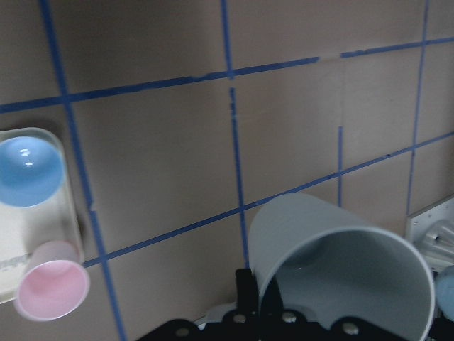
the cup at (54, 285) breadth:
3.0 in.
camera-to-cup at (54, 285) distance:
17.0 in.
